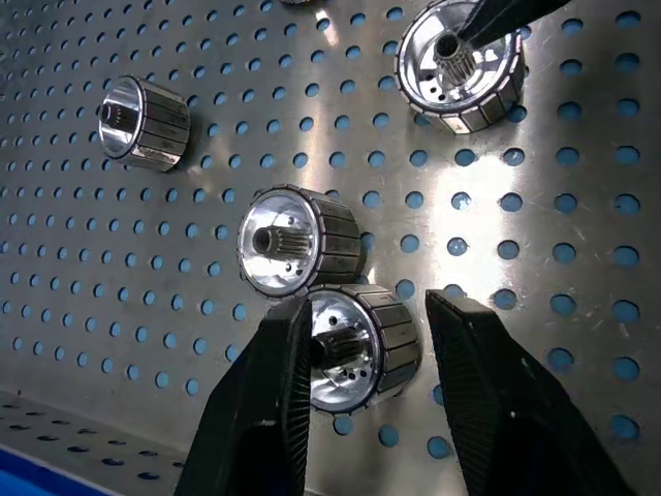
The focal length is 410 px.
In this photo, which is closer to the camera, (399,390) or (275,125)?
(399,390)

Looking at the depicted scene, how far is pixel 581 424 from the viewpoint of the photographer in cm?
6.4

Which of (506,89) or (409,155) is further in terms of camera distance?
(409,155)

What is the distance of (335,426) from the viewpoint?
13.5 cm

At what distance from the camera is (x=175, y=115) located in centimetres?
17.3

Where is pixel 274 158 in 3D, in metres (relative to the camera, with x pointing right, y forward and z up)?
(-0.023, 0.167, 0.040)

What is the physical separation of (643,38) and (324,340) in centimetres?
13.4

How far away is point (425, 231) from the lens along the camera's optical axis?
13.8 cm

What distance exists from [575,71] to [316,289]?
0.357 feet

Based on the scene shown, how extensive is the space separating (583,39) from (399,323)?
109mm

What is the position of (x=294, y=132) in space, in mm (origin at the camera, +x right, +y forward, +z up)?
(-14, 165, 50)

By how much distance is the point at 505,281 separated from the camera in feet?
0.410

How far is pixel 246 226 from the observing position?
0.448ft

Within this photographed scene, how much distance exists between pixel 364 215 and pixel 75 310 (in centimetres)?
15.0

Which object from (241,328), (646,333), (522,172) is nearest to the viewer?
(646,333)

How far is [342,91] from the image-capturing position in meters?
0.162

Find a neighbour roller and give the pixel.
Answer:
[294,239]

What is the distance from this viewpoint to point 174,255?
0.584ft
